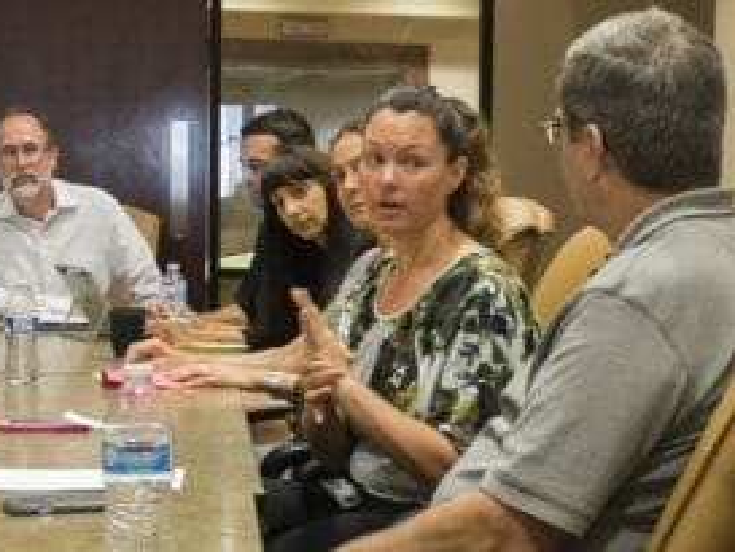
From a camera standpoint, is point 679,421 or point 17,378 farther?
point 17,378

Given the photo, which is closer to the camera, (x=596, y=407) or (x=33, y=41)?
(x=596, y=407)

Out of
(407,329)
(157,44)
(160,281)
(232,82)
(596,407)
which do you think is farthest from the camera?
(232,82)

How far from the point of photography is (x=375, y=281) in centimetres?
288

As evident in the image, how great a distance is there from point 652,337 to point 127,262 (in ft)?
11.0

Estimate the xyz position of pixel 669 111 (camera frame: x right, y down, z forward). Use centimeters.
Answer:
(35, -19, 195)

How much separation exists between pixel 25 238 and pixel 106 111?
5.89ft

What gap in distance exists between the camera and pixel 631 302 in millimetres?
1748

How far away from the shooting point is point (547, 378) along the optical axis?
1.77 m

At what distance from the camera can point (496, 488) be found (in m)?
1.77

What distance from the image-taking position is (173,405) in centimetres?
255

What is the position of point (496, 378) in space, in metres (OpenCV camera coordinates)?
(0.17, 0.14, 2.25)

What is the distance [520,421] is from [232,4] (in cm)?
630

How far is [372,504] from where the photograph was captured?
2.40 meters

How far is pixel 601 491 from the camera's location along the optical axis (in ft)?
5.70

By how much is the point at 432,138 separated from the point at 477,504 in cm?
101

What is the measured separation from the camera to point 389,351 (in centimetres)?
250

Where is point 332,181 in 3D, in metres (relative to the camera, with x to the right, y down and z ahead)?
(-0.08, -0.23, 4.23)

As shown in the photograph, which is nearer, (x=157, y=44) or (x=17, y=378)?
(x=17, y=378)

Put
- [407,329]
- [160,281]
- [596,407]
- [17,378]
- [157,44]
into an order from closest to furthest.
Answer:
[596,407], [407,329], [17,378], [160,281], [157,44]

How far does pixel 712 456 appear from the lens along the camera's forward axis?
5.04 feet

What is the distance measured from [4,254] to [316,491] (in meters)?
2.56

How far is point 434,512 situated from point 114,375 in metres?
1.18
